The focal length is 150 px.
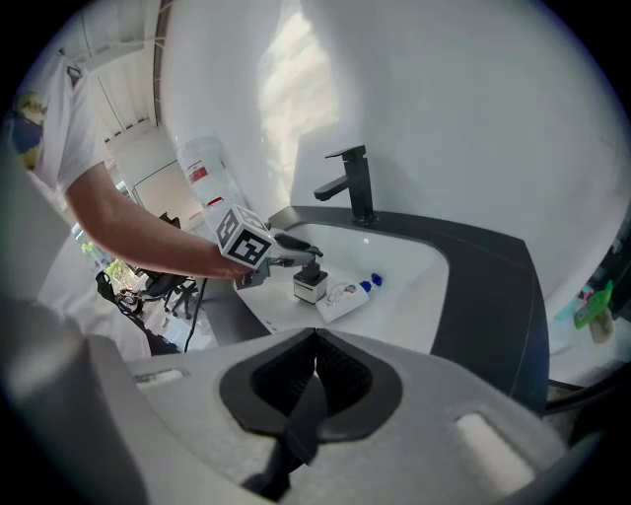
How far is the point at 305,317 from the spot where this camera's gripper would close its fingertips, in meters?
0.25

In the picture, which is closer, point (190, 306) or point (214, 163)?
point (214, 163)

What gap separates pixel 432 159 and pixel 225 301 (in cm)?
53.7

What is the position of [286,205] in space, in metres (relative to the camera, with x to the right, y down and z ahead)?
(-0.142, -0.229, 0.685)

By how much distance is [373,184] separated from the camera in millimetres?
365

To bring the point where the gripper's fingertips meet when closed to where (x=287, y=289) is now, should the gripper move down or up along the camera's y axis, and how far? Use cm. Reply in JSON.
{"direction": "down", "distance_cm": 4.6}

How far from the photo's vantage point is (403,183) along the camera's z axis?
312 millimetres

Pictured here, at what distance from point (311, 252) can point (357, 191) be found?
7.04 inches

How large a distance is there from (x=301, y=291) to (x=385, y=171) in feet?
1.21

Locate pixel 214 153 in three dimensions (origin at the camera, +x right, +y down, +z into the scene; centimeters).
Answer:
(-63.4, -62.6, 71.7)

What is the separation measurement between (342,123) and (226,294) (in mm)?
500

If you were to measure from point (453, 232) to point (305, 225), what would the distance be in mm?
408

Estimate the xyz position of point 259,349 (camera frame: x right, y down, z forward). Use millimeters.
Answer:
(-31, 52, 70)

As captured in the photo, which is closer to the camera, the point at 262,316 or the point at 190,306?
the point at 262,316

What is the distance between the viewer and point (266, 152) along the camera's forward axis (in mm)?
529

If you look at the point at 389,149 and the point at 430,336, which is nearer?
the point at 430,336

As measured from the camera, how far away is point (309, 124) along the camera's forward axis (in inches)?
13.88

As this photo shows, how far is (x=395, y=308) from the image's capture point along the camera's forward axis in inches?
11.73

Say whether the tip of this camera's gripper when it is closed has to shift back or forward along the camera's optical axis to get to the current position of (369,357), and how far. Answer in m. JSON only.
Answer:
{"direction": "back", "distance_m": 0.043}

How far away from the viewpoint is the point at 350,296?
0.33 metres

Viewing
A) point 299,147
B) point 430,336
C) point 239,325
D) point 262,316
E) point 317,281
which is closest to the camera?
point 430,336

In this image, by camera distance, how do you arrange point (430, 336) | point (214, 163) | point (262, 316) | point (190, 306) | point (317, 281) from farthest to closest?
1. point (190, 306)
2. point (214, 163)
3. point (317, 281)
4. point (262, 316)
5. point (430, 336)

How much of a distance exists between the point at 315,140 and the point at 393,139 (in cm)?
22.4

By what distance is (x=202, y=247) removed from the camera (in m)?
0.22

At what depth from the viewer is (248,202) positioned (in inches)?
36.74

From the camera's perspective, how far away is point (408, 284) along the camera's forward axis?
12.04 inches

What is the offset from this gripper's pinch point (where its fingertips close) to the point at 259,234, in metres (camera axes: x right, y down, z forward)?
(-0.079, -0.083, 0.112)
